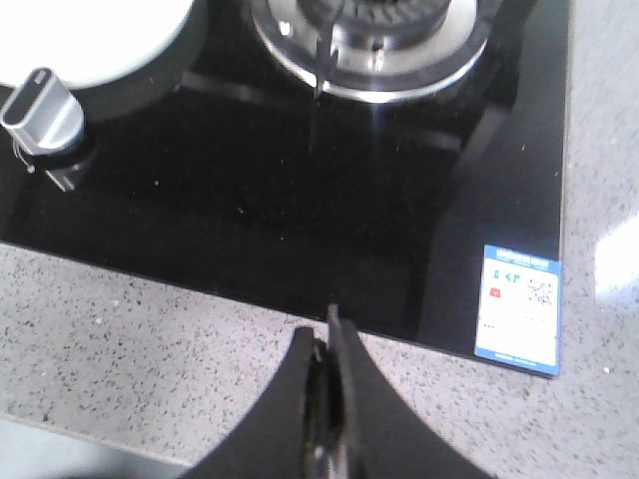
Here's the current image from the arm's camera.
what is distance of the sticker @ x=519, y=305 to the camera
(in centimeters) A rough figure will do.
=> 28 cm from the camera.
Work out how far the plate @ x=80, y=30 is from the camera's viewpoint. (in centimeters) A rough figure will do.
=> Looks like 34 cm.
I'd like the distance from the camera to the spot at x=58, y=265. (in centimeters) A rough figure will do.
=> It's 28 cm away.
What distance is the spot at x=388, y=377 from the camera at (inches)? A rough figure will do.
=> Roughly 11 in.
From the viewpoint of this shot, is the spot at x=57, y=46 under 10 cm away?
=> No.
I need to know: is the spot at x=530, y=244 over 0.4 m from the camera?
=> No.
